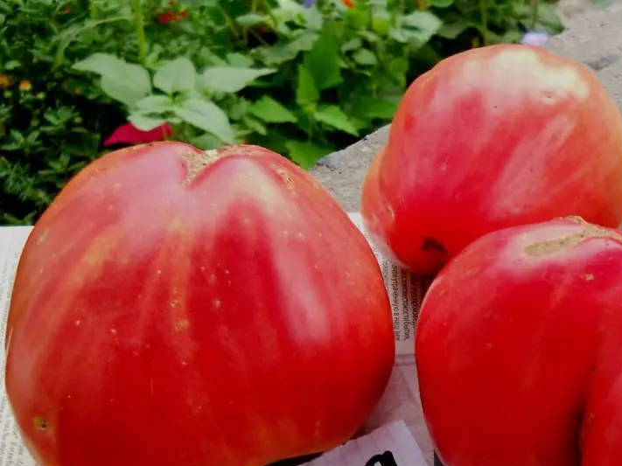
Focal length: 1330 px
The point at (343,398) and the large pink tomato at pixel (495,152) sit about 9.3 cm from each other.
The camera sees the large pink tomato at pixel (495,152) at a depth of 42.3 cm.
From the point at (59,256) to the point at (79,391) it is 4.0 cm.
The picture puts the point at (155,379) at a depth of 37.5 cm.
Seen from the camera, the point at (79,391) lies at a depth of 37.6 cm.
